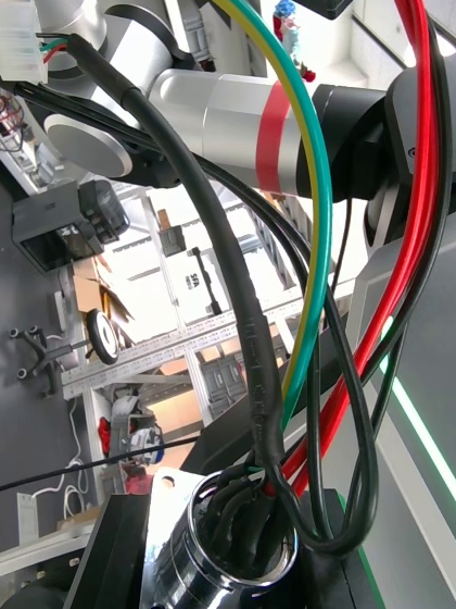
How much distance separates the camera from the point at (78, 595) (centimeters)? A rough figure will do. 8 centimeters.
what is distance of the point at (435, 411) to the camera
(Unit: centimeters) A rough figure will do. 17 centimeters.
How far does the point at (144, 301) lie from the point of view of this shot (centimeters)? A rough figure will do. 325 centimeters.
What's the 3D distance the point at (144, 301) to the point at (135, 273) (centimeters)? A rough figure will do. 24 centimeters.
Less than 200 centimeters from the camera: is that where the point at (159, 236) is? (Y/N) N.
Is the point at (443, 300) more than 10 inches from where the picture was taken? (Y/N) N.
